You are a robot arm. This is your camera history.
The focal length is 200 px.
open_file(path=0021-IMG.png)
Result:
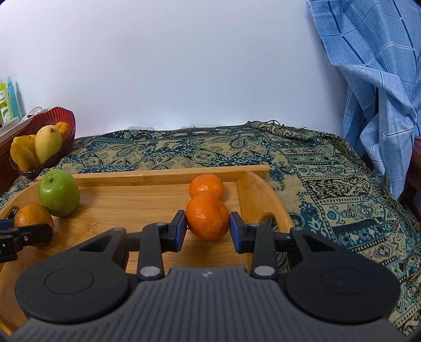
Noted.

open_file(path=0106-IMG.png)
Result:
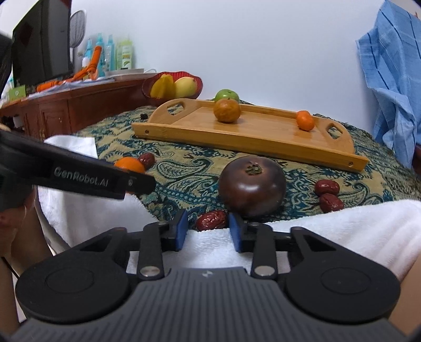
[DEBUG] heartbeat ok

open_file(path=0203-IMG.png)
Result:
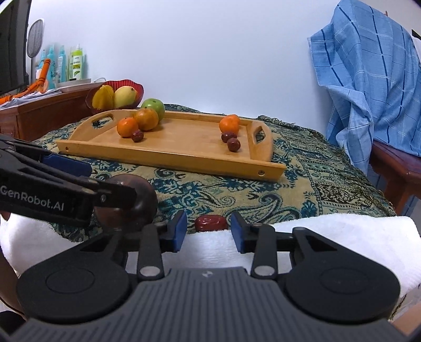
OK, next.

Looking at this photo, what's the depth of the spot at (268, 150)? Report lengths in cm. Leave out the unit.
27.8

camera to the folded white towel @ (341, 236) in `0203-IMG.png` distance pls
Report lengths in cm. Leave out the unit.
15.5

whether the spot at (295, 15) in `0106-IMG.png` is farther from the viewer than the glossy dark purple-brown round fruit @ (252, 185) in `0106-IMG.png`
Yes

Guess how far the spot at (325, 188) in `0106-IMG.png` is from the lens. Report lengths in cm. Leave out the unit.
19.2

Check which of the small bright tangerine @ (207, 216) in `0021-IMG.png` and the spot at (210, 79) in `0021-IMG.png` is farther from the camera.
spot at (210, 79) in `0021-IMG.png`

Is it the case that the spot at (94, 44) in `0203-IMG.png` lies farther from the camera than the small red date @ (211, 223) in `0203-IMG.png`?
Yes

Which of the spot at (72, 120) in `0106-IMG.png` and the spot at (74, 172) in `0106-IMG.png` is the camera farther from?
spot at (72, 120) in `0106-IMG.png`

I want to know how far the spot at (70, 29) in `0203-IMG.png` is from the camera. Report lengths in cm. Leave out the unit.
69.1

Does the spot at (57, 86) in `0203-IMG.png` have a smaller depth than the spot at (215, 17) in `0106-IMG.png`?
Yes

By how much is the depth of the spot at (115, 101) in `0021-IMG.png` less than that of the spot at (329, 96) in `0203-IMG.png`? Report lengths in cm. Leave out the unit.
16.2

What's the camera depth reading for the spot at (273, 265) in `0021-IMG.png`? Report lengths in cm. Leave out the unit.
6.0

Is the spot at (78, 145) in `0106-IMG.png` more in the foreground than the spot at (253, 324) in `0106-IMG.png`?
No

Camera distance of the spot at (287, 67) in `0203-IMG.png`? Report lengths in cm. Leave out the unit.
67.4

